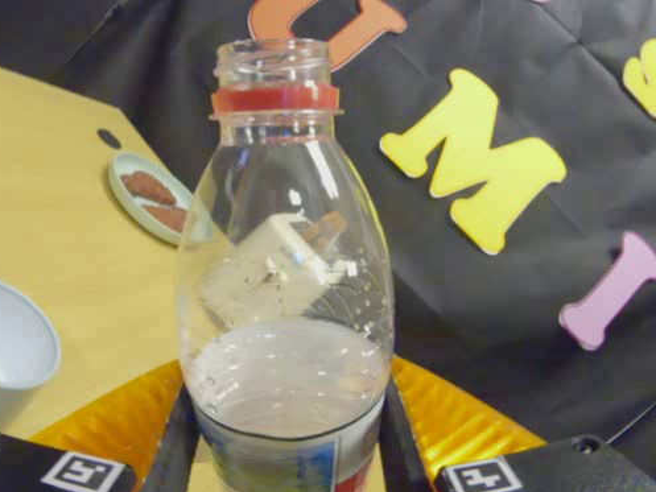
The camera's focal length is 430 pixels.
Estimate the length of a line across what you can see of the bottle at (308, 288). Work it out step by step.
True span ~ 5.3 cm
Edge pixels: (178, 288), (391, 288)
Apparent span = 391 - 178 = 213 px
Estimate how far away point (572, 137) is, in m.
0.808
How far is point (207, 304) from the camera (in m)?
0.098
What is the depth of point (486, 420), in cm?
8.9
